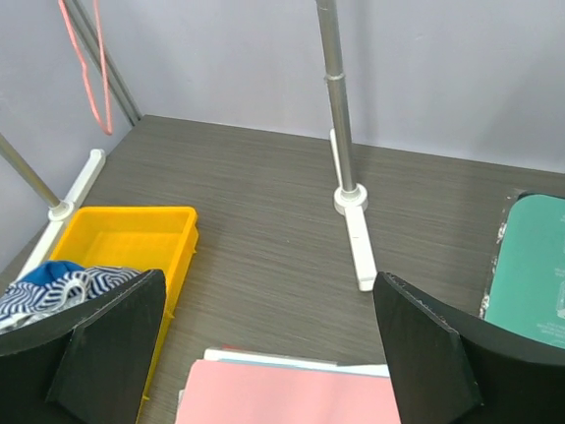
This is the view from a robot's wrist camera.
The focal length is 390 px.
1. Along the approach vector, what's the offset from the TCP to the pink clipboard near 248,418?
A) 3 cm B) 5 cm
B)
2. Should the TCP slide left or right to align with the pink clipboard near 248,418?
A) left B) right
A)
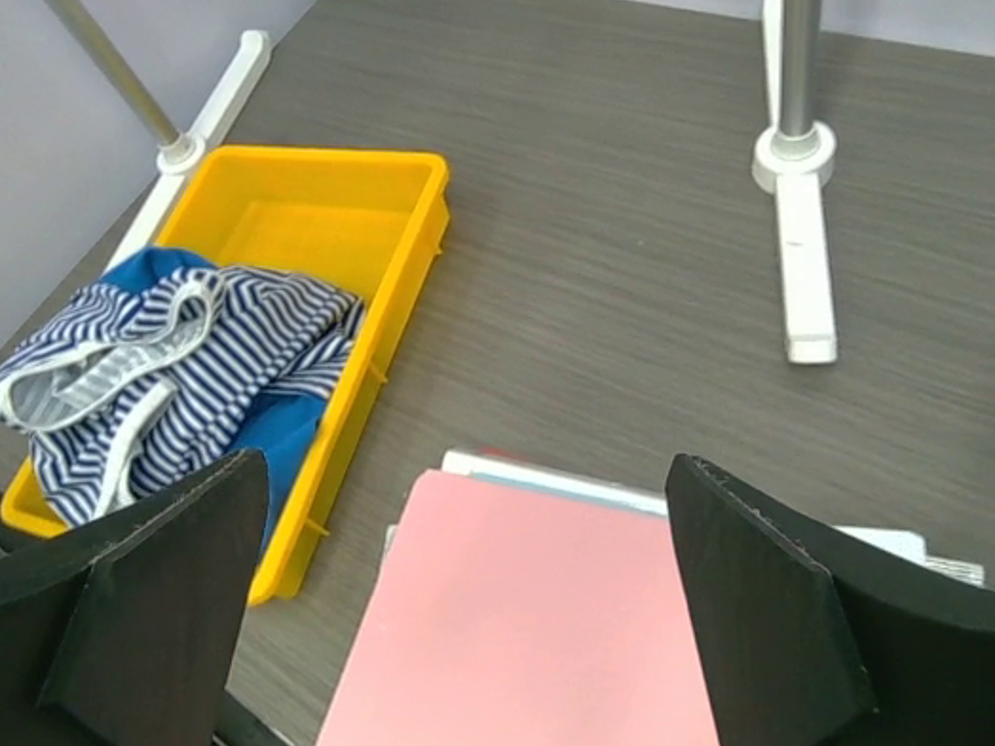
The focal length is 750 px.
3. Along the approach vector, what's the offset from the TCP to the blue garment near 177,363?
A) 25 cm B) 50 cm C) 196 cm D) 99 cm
A)
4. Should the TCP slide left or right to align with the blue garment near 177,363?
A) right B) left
B)
